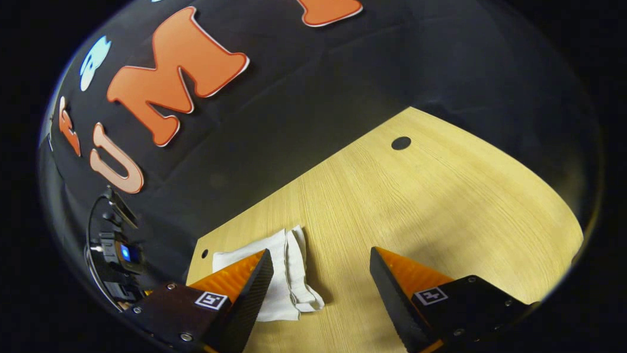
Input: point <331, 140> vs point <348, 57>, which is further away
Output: Point <331, 140>.
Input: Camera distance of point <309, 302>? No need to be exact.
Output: Approx. 23 cm.
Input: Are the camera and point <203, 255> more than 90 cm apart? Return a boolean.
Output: False
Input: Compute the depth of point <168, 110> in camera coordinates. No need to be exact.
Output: Approx. 36 cm.
